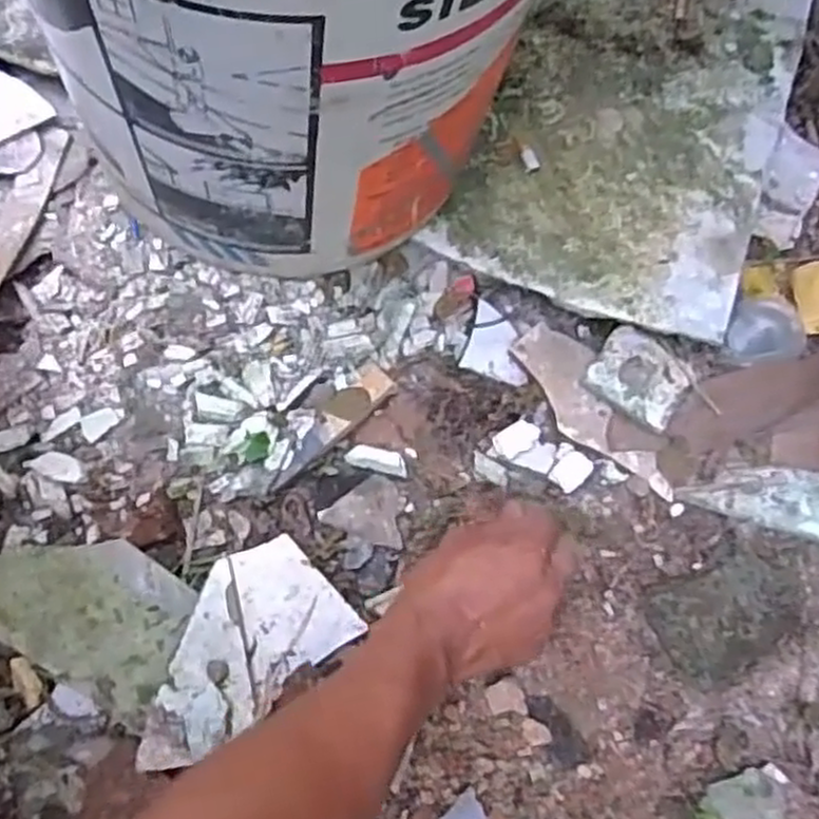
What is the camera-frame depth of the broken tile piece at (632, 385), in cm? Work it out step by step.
Edges: (599, 352), (679, 402)
Physical size parallel to the image plane: about 6.5 cm
Size in pixels = sqrt((679 - 599)^2 + (402 - 352)^2) = 94 px
Focal length: about 810 px
Distance from the camera = focal length * physical size / size in pixels = 810 * 6.5 / 94 = 56.0 cm
